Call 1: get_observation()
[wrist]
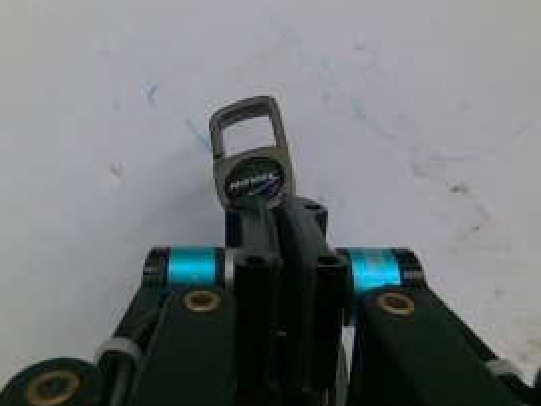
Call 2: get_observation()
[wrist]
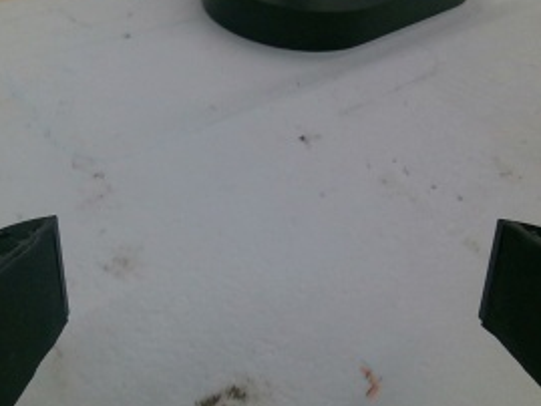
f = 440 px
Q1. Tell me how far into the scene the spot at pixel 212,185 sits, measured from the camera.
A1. approx. 214 mm

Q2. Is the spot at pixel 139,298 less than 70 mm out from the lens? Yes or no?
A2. no

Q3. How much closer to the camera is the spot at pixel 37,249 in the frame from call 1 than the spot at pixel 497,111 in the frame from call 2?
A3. 163 mm

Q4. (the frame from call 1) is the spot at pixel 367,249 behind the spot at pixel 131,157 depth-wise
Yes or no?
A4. no

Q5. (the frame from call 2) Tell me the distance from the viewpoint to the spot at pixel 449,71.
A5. approx. 336 mm

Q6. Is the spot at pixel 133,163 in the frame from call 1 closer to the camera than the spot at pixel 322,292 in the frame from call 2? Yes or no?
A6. yes

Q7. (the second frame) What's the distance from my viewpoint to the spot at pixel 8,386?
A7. approx. 67 mm

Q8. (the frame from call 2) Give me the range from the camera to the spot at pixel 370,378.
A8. approx. 161 mm

